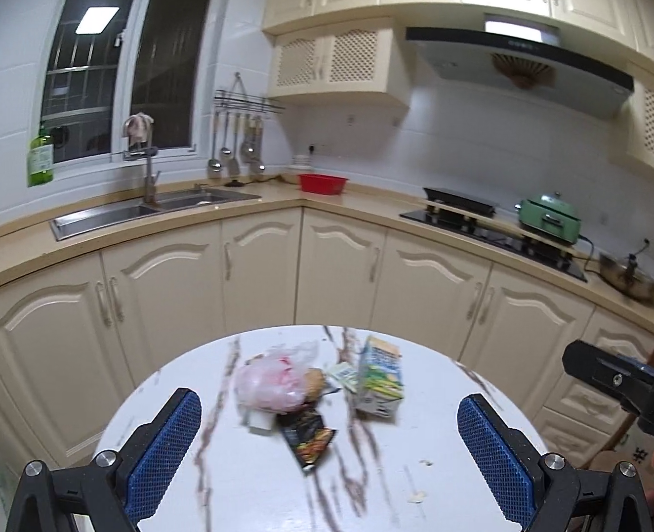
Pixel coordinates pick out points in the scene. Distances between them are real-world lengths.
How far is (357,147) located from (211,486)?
1.879m

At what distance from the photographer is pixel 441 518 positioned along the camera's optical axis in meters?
0.214

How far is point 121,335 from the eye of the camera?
82.7 centimetres

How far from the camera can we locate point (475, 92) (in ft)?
4.474

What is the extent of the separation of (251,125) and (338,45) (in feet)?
2.263

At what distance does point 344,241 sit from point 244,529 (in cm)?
124.5

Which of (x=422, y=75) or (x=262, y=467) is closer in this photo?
(x=262, y=467)

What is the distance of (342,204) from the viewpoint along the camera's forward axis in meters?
1.347

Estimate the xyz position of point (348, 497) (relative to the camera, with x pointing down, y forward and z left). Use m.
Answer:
(0.219, 0.240, -0.021)

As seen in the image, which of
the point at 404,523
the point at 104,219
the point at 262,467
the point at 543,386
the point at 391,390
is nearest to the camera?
the point at 404,523

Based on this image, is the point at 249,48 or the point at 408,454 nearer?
the point at 408,454

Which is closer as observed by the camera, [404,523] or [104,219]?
[404,523]

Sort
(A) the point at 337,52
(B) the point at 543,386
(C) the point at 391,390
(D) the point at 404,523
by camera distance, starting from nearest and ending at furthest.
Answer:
(D) the point at 404,523
(C) the point at 391,390
(B) the point at 543,386
(A) the point at 337,52

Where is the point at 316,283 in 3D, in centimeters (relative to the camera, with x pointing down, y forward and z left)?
(8.5, 152.7, 4.9)

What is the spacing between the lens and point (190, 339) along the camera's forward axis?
107.9 centimetres

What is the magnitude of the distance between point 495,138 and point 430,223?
0.709 metres

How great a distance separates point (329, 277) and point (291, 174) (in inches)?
30.68

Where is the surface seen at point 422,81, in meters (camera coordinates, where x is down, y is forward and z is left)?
(-1.065, 1.506, -0.526)

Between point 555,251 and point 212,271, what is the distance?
4.417 ft

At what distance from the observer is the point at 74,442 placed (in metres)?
0.684

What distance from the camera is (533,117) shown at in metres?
1.224

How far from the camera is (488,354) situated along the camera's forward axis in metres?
1.122

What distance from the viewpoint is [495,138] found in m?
1.378
